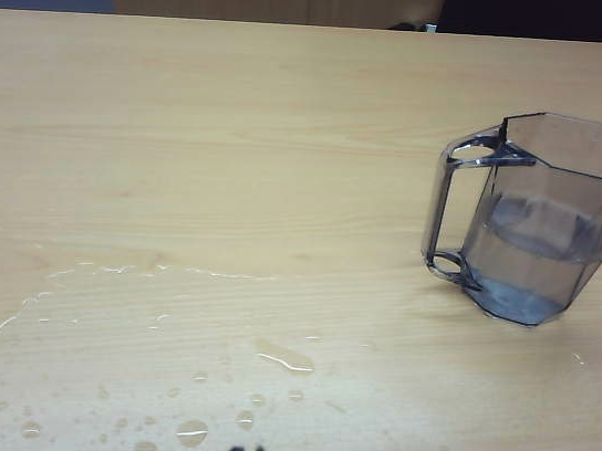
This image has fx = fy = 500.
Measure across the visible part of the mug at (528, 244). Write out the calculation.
Physical size ≈ 12.3 cm
Opposite edges: (513, 322), (554, 114)
Size in the image = √((554 - 513)² + (322 - 114)²) = 212 px
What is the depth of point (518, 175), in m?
0.25
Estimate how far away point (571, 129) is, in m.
0.29
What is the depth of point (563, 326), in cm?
30.6
